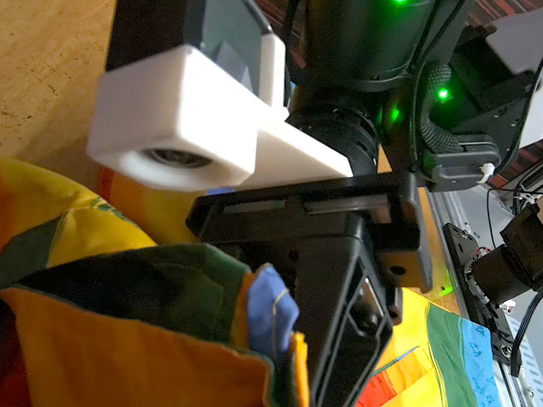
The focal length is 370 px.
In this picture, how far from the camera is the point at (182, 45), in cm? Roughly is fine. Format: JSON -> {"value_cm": 8}
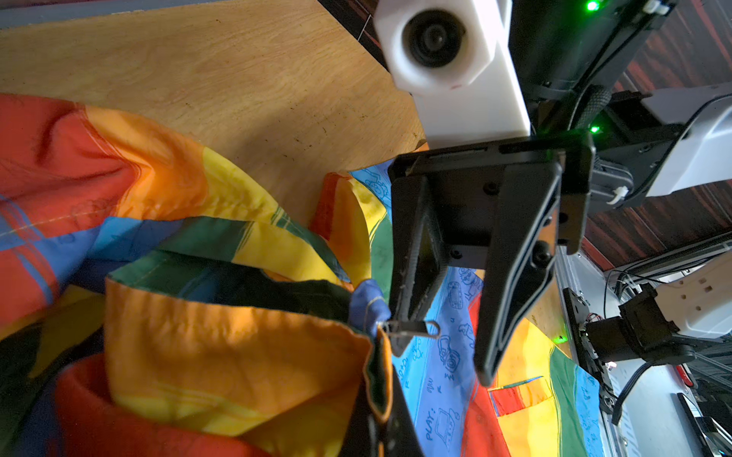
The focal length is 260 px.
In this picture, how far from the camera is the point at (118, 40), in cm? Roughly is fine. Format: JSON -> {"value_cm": 22}
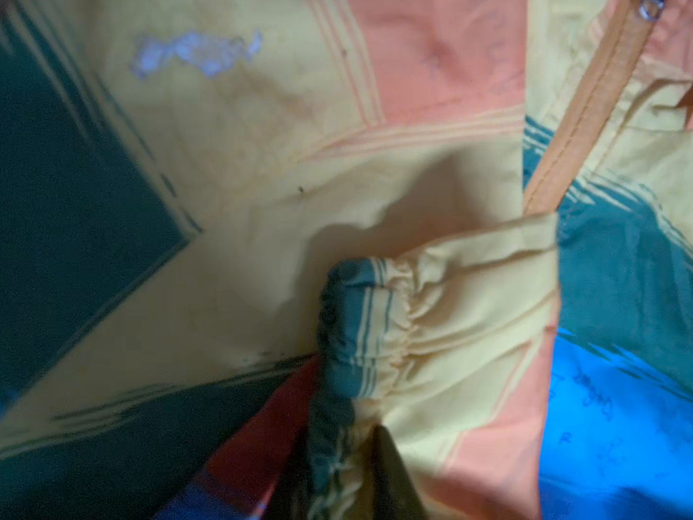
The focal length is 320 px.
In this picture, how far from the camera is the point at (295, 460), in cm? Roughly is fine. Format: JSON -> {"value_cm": 8}
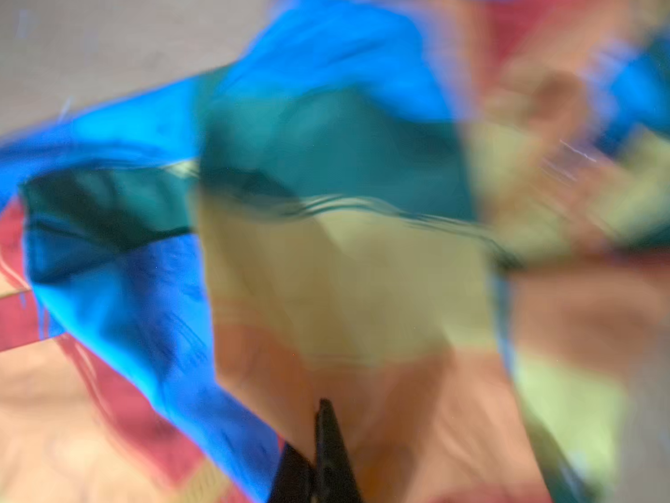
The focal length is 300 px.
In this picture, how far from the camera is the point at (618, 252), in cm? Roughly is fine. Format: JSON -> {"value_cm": 19}
